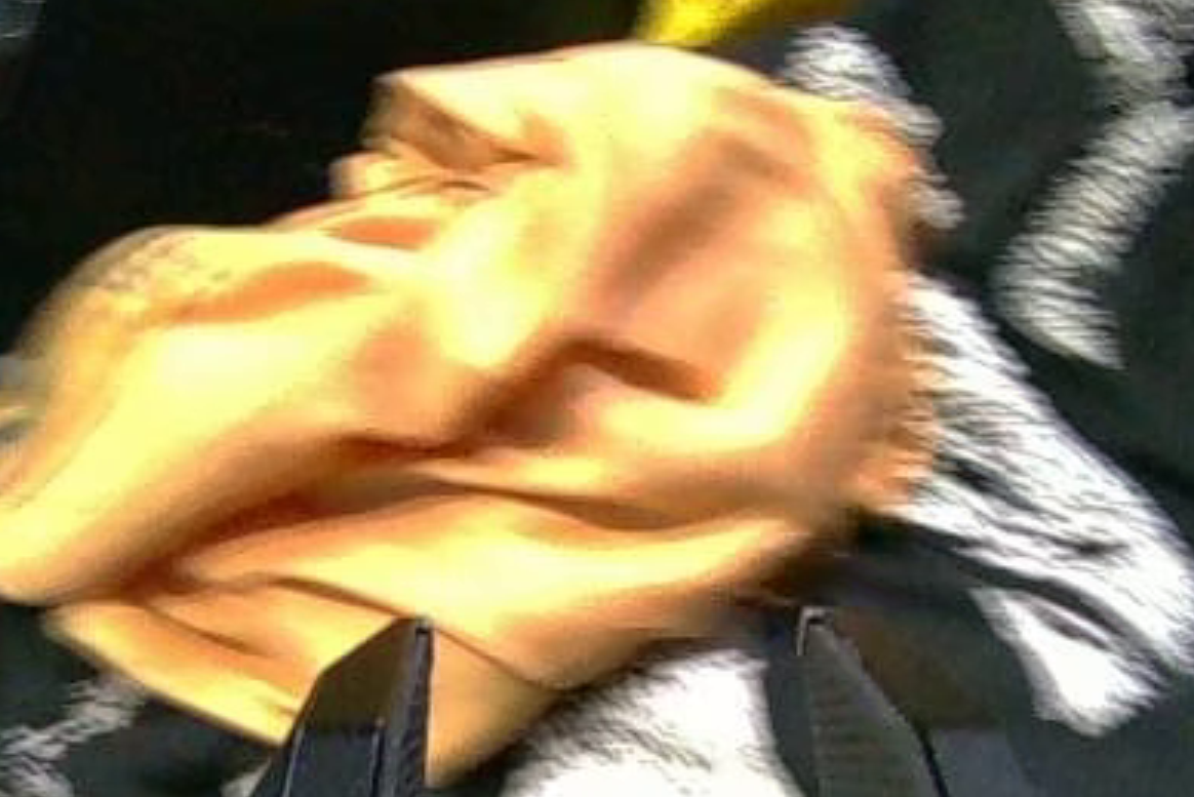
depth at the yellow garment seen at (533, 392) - 18 cm
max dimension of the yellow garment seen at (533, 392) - 16 cm
